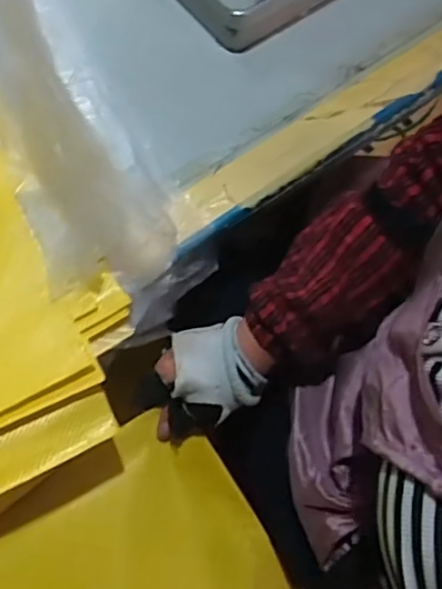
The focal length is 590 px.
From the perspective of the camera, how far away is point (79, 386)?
44.9 centimetres

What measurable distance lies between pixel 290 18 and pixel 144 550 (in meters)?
0.55

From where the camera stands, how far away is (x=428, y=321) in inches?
14.02

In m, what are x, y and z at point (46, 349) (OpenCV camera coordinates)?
(-0.135, 0.041, 0.459)

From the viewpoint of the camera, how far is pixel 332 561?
0.46 metres

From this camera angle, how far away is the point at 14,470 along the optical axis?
438 mm

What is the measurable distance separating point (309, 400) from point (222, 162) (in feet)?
0.76

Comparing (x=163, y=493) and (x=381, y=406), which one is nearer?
(x=381, y=406)

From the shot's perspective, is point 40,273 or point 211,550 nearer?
point 40,273

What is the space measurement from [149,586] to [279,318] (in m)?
0.26

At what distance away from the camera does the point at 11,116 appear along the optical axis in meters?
0.51

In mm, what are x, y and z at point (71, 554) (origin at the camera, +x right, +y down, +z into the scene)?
(-123, 210, 506)

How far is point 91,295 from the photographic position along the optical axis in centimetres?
48.0

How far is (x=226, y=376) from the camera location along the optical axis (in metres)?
0.49

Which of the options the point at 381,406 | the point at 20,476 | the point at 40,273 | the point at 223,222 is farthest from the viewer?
the point at 223,222

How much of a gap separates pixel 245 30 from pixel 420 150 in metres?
0.27

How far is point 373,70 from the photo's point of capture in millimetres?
611

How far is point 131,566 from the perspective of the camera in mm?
523

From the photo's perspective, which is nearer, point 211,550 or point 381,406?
point 381,406

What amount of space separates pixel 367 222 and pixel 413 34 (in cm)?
30.9

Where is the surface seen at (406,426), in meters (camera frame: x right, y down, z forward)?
(0.102, 0.071, 0.342)

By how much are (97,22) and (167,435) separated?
0.45 m

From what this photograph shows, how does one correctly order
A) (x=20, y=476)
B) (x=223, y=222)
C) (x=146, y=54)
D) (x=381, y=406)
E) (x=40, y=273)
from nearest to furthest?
(x=381, y=406)
(x=20, y=476)
(x=40, y=273)
(x=223, y=222)
(x=146, y=54)
